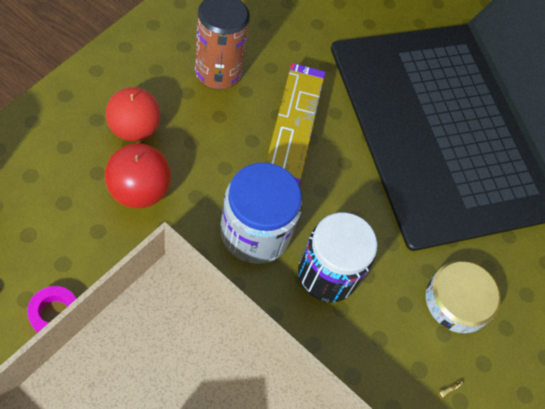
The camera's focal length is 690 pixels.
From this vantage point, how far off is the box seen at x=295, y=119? Around 91.8 cm.
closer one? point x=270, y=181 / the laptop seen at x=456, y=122 Point x=270, y=181.
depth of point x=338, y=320 Around 83.5 cm.
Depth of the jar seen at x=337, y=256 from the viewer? Around 76.3 cm.
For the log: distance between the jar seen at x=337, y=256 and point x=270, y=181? Around 11.6 cm.
